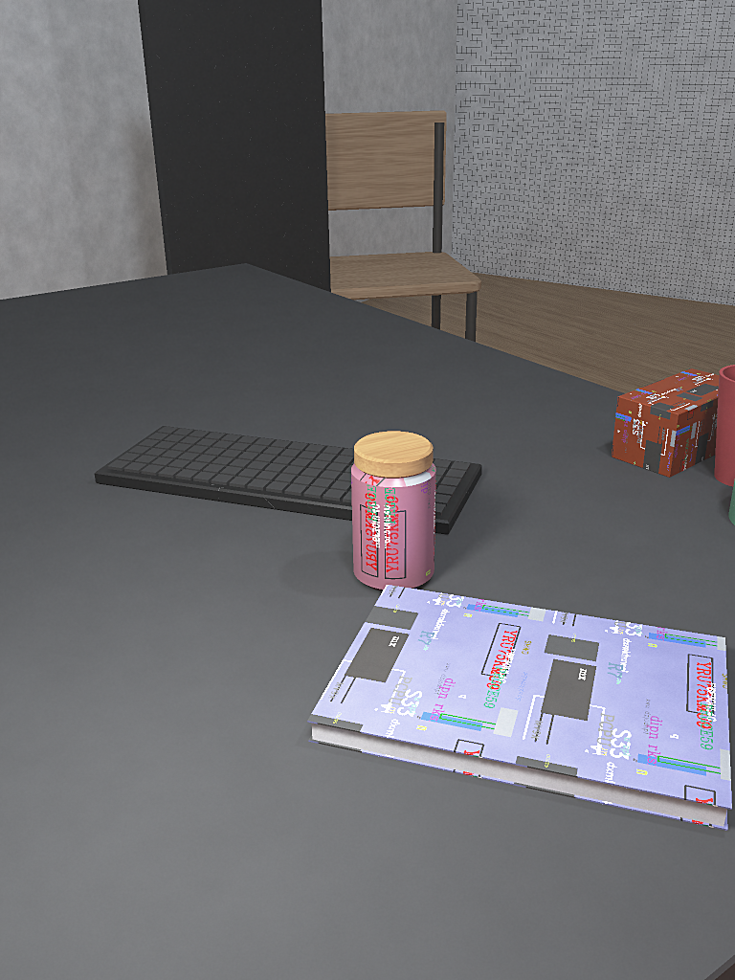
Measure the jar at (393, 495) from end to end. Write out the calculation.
True size ≈ 11.8 cm
Edge pixels: (393, 432), (393, 585)
Size in pixels = 585 − 432 = 153 px
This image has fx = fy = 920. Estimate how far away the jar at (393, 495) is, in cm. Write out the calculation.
Depth = focal length × true size / size in pixels = 920 × 11.8 / 153 = 71.0 cm
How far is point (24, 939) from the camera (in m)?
0.443
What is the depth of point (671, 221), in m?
3.951
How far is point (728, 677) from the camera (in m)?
0.618
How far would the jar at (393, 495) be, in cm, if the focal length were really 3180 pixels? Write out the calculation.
Depth = focal length × true size / size in pixels = 3180 × 11.8 / 153 = 245.3 cm
